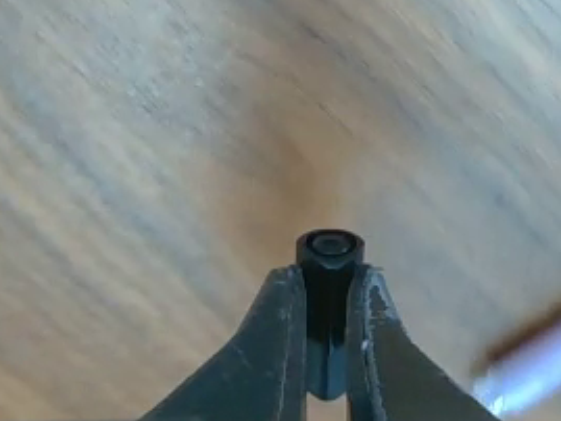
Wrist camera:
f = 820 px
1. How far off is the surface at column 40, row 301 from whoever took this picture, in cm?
19cm.
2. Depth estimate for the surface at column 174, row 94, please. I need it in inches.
7in.
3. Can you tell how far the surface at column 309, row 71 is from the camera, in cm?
17cm.
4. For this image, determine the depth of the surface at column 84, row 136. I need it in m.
0.18m.
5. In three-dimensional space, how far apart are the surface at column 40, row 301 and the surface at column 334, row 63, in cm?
9cm.
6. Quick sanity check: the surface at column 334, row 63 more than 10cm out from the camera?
Yep.
